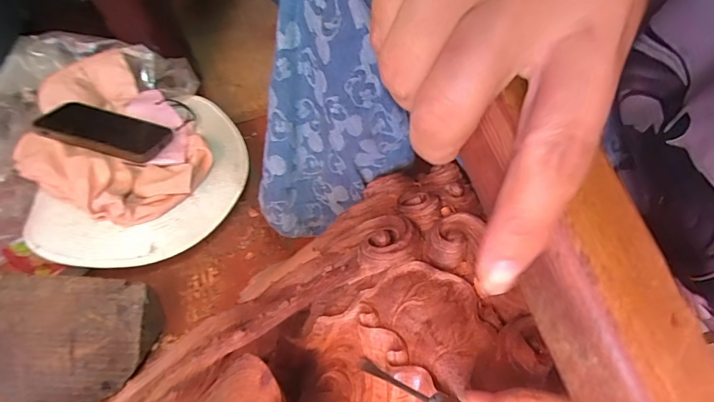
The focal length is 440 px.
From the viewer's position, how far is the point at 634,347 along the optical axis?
121 mm

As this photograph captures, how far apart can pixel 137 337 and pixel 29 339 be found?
0.118 meters

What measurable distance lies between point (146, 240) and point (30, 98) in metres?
0.351

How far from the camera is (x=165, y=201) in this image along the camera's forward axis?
1.764ft

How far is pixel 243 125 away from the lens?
76.0 centimetres

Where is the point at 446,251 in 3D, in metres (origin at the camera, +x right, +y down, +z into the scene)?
(0.066, 0.037, 0.323)

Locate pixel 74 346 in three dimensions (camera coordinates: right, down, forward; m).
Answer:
(-0.314, 0.162, 0.477)

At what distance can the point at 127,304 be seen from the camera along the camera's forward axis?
1.596ft

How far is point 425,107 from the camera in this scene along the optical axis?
0.424ft

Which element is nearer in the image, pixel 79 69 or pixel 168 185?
pixel 168 185

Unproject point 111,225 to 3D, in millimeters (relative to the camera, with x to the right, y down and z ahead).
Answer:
(-298, 30, 524)

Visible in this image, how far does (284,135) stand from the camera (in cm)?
41.0

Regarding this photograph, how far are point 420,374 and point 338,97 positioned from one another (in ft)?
0.712

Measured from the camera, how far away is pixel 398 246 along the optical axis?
0.326 metres

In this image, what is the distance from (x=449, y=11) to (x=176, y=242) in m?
0.498

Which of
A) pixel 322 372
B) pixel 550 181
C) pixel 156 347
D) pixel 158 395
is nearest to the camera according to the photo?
pixel 550 181

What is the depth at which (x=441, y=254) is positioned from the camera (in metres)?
0.325

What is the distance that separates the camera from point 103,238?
51.6 centimetres

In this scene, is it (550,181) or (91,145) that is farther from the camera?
(91,145)

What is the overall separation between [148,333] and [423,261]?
348mm

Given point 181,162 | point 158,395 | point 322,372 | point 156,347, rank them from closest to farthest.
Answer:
point 158,395 < point 322,372 < point 156,347 < point 181,162

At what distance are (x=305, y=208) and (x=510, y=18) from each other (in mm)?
380
